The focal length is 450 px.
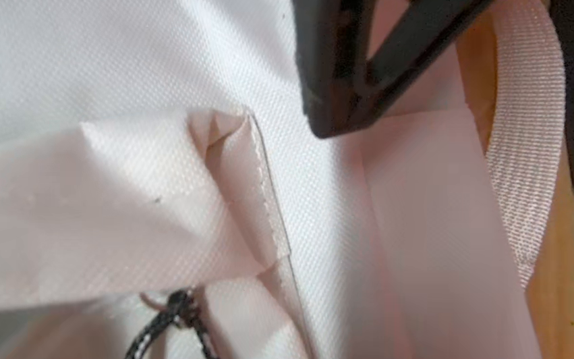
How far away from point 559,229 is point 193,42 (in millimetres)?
188

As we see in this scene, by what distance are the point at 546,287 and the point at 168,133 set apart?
188 mm

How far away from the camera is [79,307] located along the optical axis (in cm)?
9.6

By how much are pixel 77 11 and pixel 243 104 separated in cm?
4.5

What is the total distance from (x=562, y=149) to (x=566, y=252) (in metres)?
0.044

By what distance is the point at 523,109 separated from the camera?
0.183 metres

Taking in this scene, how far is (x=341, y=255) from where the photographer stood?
121mm

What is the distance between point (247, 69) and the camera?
4.79 inches

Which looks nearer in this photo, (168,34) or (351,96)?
(351,96)

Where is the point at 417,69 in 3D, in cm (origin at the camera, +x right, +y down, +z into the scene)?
(2.4, -1.9, 8.5)

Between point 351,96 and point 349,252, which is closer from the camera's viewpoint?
point 351,96

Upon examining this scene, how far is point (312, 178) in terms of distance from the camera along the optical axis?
121mm

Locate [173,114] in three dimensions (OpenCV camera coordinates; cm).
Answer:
(-2.6, -1.4, 10.1)

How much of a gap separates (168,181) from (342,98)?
4.3 cm

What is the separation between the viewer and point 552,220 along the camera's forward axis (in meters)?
0.215

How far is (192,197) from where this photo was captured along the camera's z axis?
0.328 feet

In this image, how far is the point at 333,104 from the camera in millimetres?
80

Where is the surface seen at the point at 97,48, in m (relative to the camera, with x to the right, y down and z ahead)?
(-0.045, -0.029, 0.104)

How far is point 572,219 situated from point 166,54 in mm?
201

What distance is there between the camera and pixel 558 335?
21.1 centimetres
